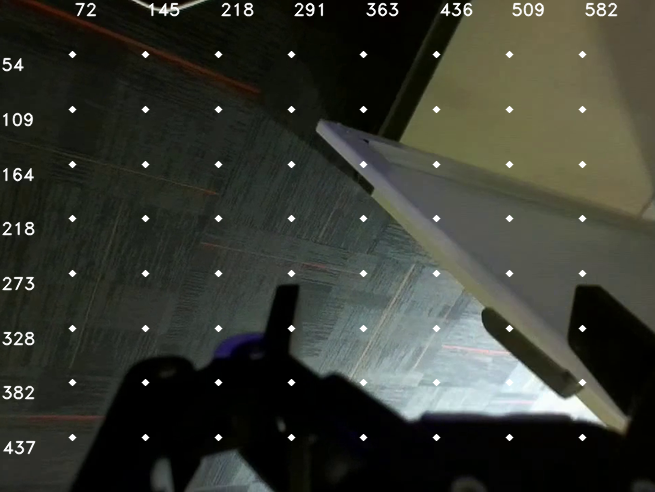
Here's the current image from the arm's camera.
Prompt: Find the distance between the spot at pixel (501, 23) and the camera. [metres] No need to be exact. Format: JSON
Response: {"estimate_m": 1.3}

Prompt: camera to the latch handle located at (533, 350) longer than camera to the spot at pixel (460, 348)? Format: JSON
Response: {"estimate": false}

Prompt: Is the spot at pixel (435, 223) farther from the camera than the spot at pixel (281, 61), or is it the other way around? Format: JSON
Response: {"estimate": "spot at pixel (281, 61)"}

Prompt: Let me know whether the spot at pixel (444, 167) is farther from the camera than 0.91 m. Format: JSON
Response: {"estimate": false}

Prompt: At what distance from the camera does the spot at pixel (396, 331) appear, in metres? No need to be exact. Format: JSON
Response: {"estimate_m": 2.3}

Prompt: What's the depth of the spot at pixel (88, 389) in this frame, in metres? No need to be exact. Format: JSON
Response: {"estimate_m": 1.8}

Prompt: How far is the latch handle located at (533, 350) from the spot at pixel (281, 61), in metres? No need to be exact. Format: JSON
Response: {"estimate_m": 1.3}

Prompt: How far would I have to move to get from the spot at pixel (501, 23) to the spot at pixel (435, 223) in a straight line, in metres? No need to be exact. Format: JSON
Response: {"estimate_m": 1.2}

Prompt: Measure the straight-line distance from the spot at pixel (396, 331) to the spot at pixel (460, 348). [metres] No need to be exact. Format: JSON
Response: {"estimate_m": 0.5}

